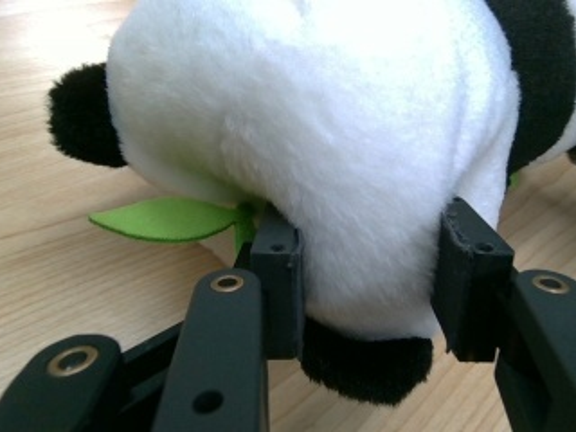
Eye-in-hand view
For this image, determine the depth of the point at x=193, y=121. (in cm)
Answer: The depth is 8.8 centimetres.
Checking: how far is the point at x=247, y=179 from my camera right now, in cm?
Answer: Maybe 8.8 centimetres.
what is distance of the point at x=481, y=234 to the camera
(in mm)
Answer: It's roughly 74 millimetres from the lens.
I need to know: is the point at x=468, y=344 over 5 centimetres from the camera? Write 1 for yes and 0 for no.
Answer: 1
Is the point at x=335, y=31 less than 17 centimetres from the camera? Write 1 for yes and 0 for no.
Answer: 1
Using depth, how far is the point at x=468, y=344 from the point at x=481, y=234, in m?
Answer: Looks like 0.021 metres.
